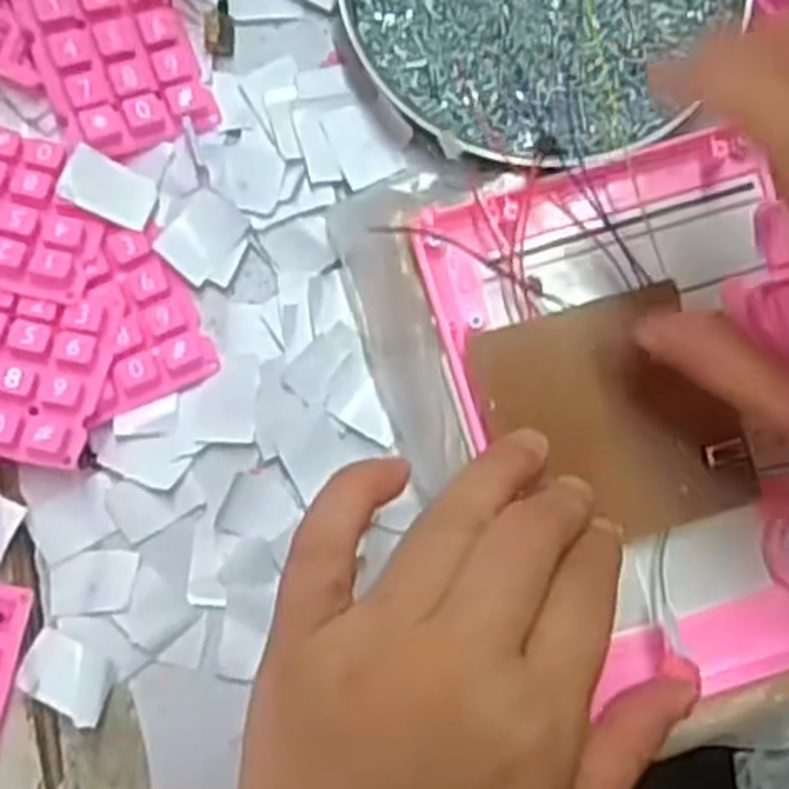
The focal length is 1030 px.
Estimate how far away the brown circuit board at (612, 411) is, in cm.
31.3
